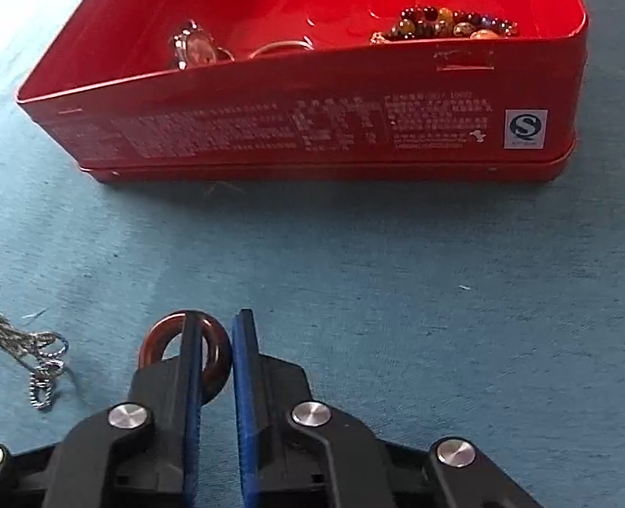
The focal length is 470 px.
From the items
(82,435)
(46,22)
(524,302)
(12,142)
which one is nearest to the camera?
(82,435)

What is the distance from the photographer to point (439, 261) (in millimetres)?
165

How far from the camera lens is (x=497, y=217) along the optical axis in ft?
0.54

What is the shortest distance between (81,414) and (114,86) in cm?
13.8

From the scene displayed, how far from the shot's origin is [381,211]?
7.11 inches

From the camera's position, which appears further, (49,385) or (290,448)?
(49,385)

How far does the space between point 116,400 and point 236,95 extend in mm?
129

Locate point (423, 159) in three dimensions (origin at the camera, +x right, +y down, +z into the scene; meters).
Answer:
(0.042, -0.034, 0.168)

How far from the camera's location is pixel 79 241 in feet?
0.73

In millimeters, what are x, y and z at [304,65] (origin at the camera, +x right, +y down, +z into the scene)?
(-1, -58, 138)

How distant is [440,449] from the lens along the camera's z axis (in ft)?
0.24

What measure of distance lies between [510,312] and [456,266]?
2.6cm

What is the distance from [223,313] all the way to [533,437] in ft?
0.40

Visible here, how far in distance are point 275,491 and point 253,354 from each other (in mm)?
34

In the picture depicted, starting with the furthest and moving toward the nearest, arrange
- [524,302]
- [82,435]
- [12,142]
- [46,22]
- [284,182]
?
1. [46,22]
2. [12,142]
3. [284,182]
4. [524,302]
5. [82,435]

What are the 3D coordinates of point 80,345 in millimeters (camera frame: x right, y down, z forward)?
(-103, 44, 191)

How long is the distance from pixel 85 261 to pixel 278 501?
0.598ft

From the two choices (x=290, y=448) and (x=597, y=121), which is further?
(x=597, y=121)

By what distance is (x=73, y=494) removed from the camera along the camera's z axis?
0.06m

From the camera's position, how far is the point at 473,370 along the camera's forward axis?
145mm

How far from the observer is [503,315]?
0.490 feet

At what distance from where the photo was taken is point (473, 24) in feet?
0.65
